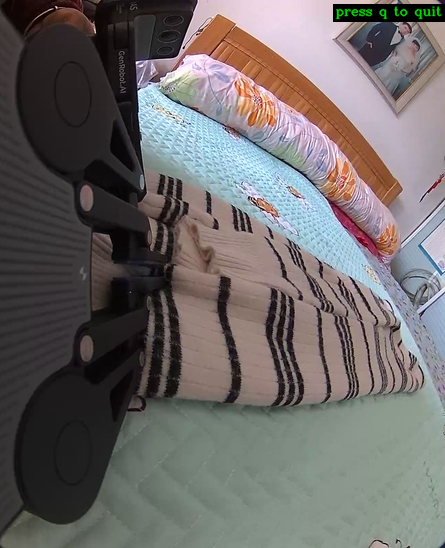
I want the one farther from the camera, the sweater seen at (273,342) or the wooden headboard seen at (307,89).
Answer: The wooden headboard is further.
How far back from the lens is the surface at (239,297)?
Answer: It's roughly 155 mm from the lens.
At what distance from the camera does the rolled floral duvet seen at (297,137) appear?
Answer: That's 884 mm.
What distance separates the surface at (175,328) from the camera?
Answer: About 122 mm from the camera.
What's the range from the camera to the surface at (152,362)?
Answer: 105 mm, roughly.
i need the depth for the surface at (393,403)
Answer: It's about 253 mm away.
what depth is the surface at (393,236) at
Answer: 1276 mm from the camera.
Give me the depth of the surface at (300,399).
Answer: About 143 mm.
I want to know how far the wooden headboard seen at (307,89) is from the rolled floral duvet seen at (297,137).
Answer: Close to 552 mm.
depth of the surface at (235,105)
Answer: That's 756 mm.
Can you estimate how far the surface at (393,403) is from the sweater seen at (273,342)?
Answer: That's roughly 256 mm.
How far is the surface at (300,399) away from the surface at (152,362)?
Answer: 98 mm or so.
